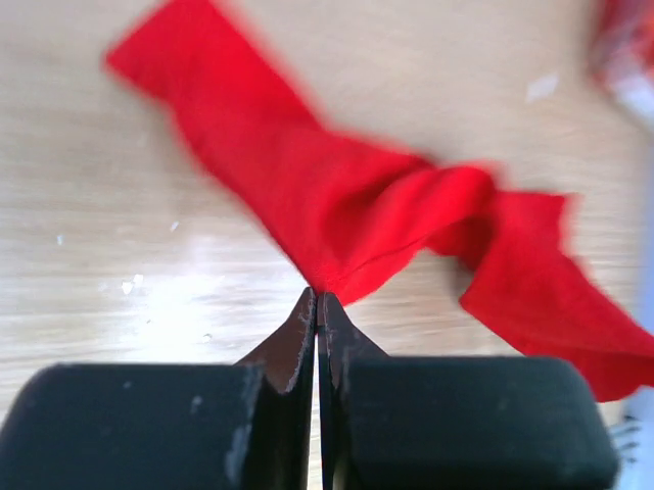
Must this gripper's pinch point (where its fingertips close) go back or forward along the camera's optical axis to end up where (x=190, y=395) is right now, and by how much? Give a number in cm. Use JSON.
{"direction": "back", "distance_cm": 11.7}

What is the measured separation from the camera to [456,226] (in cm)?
43.0

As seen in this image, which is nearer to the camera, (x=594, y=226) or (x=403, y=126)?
(x=403, y=126)

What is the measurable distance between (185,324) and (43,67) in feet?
0.708

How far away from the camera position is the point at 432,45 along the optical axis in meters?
0.424

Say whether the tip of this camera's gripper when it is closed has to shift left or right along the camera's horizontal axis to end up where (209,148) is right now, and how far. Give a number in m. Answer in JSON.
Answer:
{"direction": "left", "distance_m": 0.091}

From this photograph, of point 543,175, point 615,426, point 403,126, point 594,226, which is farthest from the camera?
point 615,426

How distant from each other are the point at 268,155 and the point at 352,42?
14.8 cm

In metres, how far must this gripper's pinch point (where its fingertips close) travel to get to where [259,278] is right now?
0.224

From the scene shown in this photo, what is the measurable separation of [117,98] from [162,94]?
3.3 cm

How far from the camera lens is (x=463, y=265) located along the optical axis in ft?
1.562

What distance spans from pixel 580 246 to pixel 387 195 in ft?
1.235

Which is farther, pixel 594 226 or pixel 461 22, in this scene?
pixel 594 226

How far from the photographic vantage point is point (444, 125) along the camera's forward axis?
1.446ft

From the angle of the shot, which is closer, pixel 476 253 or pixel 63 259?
pixel 63 259

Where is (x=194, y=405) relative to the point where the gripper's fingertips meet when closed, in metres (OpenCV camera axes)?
(-0.007, -0.006, -0.118)

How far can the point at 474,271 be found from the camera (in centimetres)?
46.2

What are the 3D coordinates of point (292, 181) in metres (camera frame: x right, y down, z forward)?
(-0.030, -0.056, 0.339)

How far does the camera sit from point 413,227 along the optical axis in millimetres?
385

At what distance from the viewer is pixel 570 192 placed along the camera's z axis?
0.553 meters

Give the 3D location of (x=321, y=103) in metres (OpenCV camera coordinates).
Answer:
(-0.006, -0.134, 0.374)

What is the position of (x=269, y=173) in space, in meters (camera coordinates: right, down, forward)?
(-0.049, -0.062, 0.334)

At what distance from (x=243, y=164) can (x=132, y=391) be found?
0.311m

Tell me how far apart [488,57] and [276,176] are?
0.307m

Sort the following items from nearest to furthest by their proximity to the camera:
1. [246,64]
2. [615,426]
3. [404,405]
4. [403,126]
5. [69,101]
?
1. [404,405]
2. [69,101]
3. [246,64]
4. [403,126]
5. [615,426]

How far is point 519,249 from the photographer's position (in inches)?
15.92

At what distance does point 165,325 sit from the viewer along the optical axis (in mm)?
333
